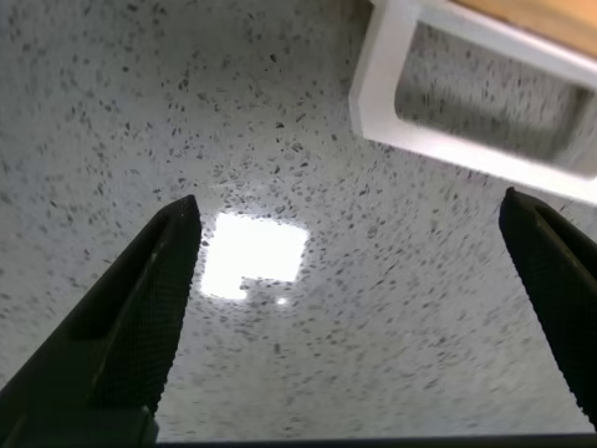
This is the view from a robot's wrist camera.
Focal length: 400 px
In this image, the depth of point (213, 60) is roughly seven inches.
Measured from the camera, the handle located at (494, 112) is eight inches away.
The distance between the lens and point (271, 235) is nine inches.
